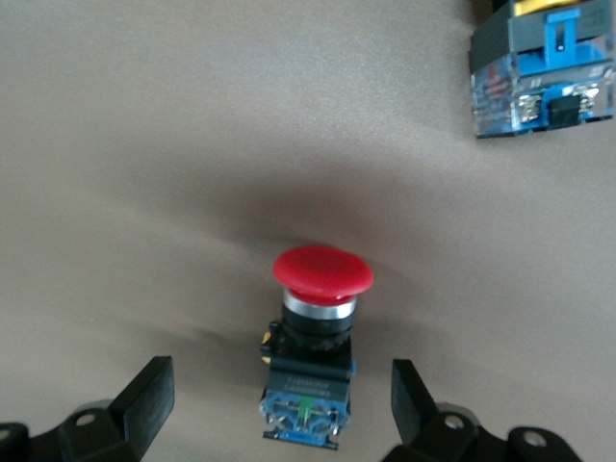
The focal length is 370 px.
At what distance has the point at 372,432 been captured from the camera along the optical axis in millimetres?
183

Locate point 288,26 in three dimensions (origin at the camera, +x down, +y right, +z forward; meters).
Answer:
(-0.080, -0.009, 0.144)

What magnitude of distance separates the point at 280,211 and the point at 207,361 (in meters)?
0.083

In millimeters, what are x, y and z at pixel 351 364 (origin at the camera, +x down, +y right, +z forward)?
(55, 17, 155)

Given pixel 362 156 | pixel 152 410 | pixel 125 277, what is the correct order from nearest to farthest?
1. pixel 152 410
2. pixel 362 156
3. pixel 125 277

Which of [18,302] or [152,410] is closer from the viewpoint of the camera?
[152,410]

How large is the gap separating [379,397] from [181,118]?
15.6 cm

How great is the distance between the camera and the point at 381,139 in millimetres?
151

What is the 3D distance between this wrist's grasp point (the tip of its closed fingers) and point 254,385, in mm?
29

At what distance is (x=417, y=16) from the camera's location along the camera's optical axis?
14.0cm

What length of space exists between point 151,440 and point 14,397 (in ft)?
0.392

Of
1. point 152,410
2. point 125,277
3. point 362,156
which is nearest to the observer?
point 152,410

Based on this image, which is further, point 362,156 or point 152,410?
point 362,156

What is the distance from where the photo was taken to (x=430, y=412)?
0.372 feet

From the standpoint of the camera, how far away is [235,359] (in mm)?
180

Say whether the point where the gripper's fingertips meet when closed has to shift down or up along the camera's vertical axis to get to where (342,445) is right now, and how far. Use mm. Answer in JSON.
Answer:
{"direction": "down", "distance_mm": 47}

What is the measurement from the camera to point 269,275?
0.553 feet

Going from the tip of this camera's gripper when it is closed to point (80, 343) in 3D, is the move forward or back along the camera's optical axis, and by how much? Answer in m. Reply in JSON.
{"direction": "forward", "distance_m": 0.020}

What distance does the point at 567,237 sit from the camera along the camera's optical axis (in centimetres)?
15.4

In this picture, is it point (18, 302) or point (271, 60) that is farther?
point (18, 302)

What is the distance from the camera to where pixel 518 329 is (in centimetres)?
16.5

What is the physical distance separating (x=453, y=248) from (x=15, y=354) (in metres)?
0.221

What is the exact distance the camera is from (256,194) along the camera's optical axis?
6.31 inches

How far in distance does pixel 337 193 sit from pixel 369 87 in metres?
0.044

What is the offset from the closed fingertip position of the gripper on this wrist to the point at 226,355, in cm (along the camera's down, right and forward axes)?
(0.0, -3.0, 1.6)

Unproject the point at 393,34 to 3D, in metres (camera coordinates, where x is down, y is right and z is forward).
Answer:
(-0.076, 0.032, 0.142)

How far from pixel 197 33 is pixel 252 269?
0.329ft
